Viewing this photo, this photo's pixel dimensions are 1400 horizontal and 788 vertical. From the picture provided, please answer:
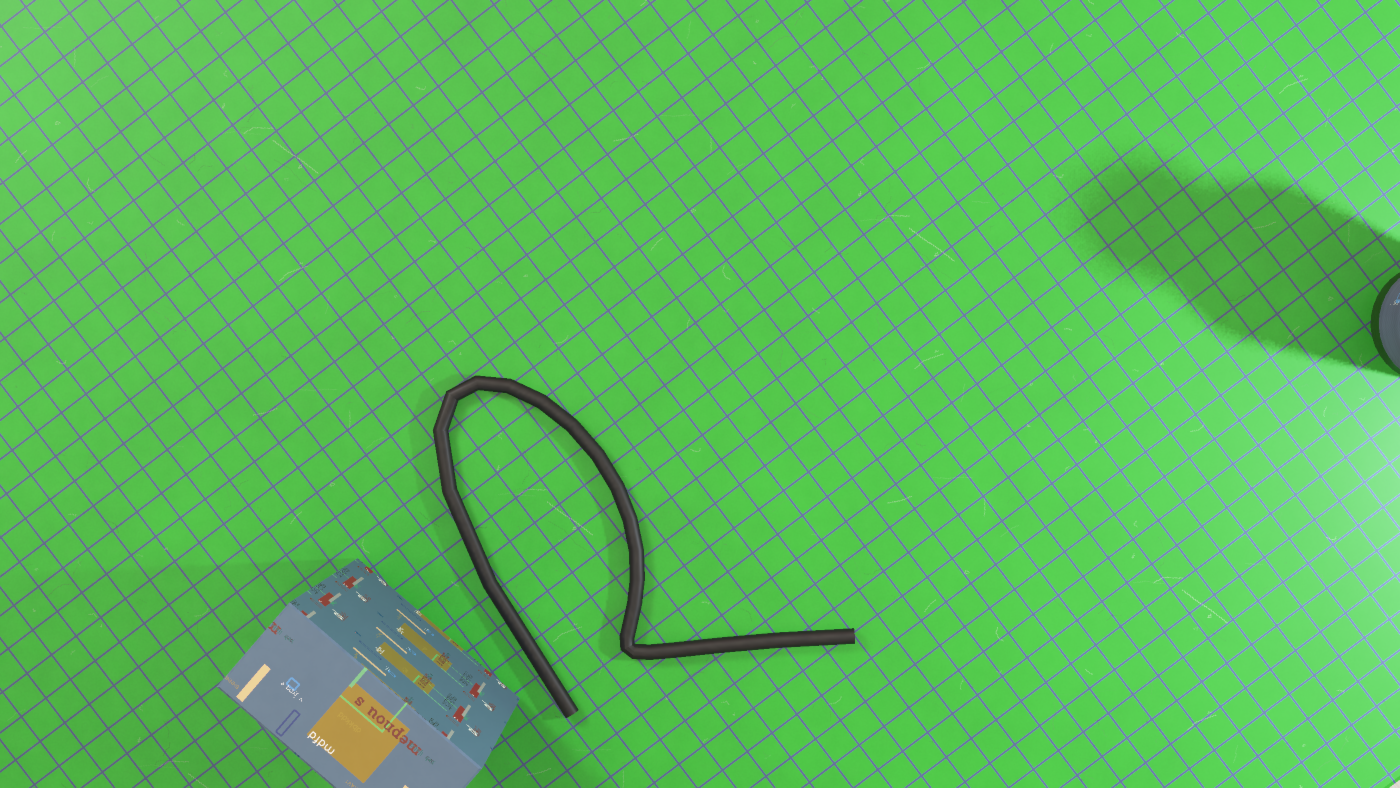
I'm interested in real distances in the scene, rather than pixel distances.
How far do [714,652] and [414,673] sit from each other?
16.2 centimetres

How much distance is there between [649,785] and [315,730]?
0.715 ft

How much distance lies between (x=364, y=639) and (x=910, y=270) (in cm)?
28.4

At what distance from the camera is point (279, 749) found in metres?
1.15

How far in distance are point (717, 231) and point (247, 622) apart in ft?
0.83

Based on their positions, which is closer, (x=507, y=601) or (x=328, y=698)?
(x=328, y=698)

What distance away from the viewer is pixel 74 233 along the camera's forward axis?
1.15 metres

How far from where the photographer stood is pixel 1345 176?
1.14 m

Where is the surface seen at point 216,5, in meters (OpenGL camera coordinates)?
(-0.199, 0.160, -1.143)

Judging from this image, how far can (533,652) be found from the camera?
1142mm

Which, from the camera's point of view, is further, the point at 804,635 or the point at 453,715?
the point at 804,635

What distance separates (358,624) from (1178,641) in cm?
34.6

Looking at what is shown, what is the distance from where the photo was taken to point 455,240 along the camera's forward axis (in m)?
1.14

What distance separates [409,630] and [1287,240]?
39.2cm

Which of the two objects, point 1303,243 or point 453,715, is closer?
point 453,715

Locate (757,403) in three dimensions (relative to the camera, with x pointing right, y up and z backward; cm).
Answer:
(2.4, -0.4, -114.5)

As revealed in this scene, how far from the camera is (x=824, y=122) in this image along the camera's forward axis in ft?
3.75

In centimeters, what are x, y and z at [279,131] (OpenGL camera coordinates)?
(-17.3, 10.8, -114.4)

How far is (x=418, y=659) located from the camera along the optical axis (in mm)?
1055

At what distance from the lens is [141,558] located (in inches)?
45.24

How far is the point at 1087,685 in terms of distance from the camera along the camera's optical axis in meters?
1.15
